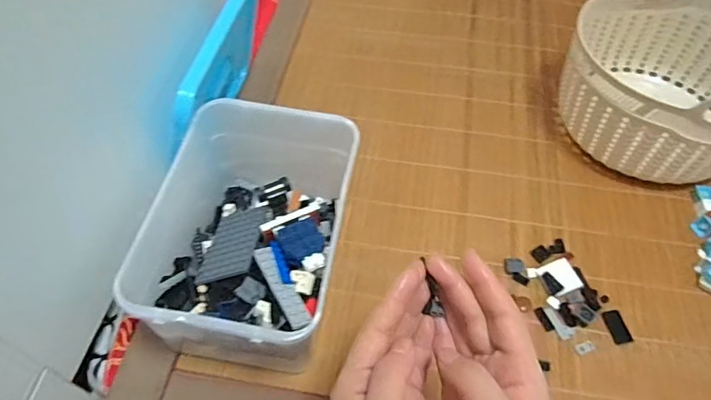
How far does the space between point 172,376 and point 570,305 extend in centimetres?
37.0

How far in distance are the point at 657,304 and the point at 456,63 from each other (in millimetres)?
389

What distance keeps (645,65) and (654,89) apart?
3.5 cm

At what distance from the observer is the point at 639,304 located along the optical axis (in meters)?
0.485

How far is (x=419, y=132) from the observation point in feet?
2.024

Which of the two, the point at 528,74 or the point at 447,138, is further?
the point at 528,74

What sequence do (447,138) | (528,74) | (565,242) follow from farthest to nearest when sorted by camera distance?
(528,74) → (447,138) → (565,242)

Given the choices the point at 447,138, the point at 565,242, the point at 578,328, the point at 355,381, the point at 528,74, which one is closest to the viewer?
the point at 355,381

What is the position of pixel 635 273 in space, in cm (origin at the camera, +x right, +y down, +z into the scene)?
(28.1, 7.3, 50.8)

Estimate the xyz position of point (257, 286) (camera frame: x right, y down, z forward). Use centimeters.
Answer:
(-7.5, 6.7, 38.9)

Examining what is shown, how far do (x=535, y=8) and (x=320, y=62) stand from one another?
0.348m

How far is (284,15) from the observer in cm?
74.9

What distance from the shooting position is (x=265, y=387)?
0.453 m

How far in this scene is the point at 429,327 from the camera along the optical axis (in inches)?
12.97

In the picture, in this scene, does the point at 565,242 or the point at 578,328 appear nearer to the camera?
the point at 578,328

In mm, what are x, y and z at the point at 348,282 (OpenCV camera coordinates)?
(-7, 81, 496)

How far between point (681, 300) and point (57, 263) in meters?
0.572

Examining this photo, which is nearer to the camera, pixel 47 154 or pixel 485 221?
pixel 47 154

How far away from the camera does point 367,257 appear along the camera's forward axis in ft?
1.686

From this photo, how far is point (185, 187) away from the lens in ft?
1.507

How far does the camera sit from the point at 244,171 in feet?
1.803

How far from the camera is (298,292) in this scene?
0.388 metres

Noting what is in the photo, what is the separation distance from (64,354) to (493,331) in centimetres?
33.9
